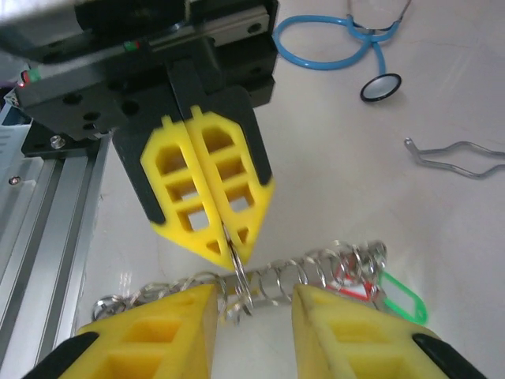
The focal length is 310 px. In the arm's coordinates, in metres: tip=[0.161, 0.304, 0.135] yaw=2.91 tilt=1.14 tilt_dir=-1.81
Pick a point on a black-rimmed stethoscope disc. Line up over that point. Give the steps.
Black-rimmed stethoscope disc: at (383, 86)
Where the gripper would land: (249, 369)
Gap right in the image ≈ 0.147 m
Gap up in the image ≈ 0.281 m
Image right, in the arm's axes = (cos(yaw), sin(yaw)) = (cos(2.91), sin(2.91)) = (-0.973, 0.230)
Image up, in the arm's axes = (-sin(yaw), cos(yaw)) = (-0.230, -0.973)
Move = gap right · image right + gap up · image up = 0.147 · (-0.973, 0.230) + 0.281 · (-0.230, -0.973) = (-0.208, -0.240) m
Target = tip + move = (0.161, 0.304) + (-0.208, -0.240) = (-0.047, 0.064) m
Length of the move = √((-0.208)² + (-0.240)²) = 0.318 m
Lined up before moving (within 0.02 m)? 0.318 ≥ 0.02, so no
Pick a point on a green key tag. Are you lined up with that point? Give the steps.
Green key tag: at (418, 316)
Where the gripper would land: (249, 369)
Gap right in the image ≈ 0.116 m
Gap up in the image ≈ 0.034 m
Image right, in the arm's axes = (cos(yaw), sin(yaw)) = (cos(2.91), sin(2.91)) = (-0.973, 0.230)
Image up, in the arm's axes = (-sin(yaw), cos(yaw)) = (-0.230, -0.973)
Move = gap right · image right + gap up · image up = 0.116 · (-0.973, 0.230) + 0.034 · (-0.230, -0.973) = (-0.121, -0.006) m
Target = tip + move = (0.161, 0.304) + (-0.121, -0.006) = (0.040, 0.298) m
Length of the move = √((-0.121)² + (-0.006)²) = 0.121 m
Lined up (within 0.02 m)? 0.121 ≥ 0.02, so no
